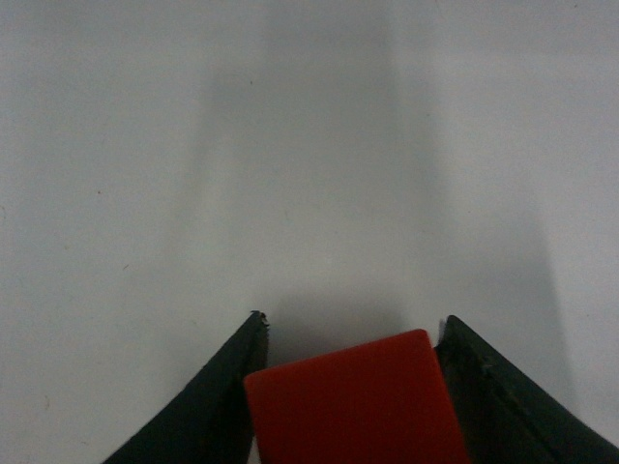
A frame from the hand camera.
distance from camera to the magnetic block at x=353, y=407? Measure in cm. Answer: The camera is 7.0 cm from the magnetic block at x=353, y=407.
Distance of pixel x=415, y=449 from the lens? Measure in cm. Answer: Close to 6.6 cm.
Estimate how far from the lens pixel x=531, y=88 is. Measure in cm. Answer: About 12.6 cm.
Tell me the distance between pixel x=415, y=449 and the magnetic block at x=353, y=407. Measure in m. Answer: Just about 0.012 m.
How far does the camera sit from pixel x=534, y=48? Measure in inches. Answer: About 5.1 in from the camera.
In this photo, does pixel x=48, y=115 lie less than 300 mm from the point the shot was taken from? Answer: yes
